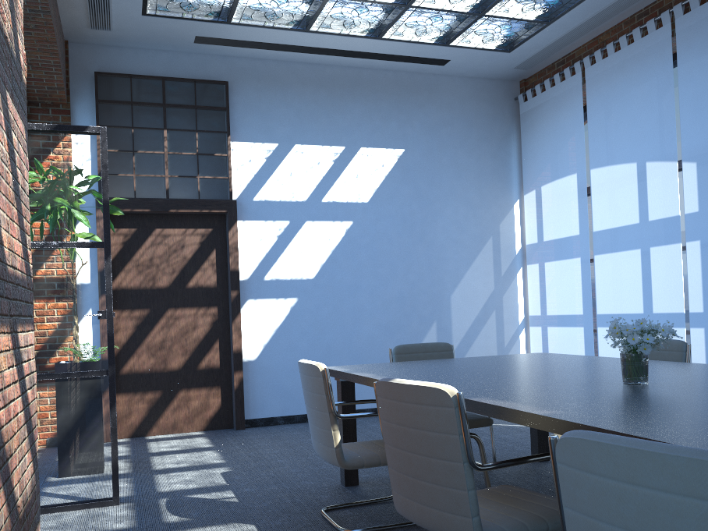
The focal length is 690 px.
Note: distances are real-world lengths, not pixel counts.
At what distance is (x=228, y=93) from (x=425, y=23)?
2.21 m

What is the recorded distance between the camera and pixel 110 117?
7113 millimetres

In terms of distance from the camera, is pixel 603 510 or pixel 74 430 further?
pixel 74 430

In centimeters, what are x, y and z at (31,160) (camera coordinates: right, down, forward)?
(-204, -66, 447)

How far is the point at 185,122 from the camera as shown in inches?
289

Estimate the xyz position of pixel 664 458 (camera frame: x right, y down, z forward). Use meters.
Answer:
(0.53, 0.33, 1.16)

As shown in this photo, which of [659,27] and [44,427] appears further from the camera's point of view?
[659,27]

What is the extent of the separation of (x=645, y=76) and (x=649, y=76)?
0.07m

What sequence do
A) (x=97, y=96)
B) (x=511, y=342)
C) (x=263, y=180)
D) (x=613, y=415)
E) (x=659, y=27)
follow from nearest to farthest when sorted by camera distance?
(x=613, y=415)
(x=659, y=27)
(x=97, y=96)
(x=263, y=180)
(x=511, y=342)

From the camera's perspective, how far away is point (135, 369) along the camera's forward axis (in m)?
7.08

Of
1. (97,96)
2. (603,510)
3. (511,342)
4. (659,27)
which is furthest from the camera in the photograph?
(511,342)

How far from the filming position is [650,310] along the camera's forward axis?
6.47 m

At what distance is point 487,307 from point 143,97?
14.9 ft

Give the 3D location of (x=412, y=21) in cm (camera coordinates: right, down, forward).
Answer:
(57, -239, 690)

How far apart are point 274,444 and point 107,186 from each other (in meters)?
2.93

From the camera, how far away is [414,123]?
27.0 feet

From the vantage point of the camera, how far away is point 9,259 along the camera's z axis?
2763 millimetres

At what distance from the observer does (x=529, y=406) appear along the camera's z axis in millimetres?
2487

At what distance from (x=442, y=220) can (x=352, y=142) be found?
140 centimetres

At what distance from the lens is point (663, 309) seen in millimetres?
6318

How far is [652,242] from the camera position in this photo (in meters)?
6.45

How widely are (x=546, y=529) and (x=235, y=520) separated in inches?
83.6

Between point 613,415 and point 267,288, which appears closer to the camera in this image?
point 613,415
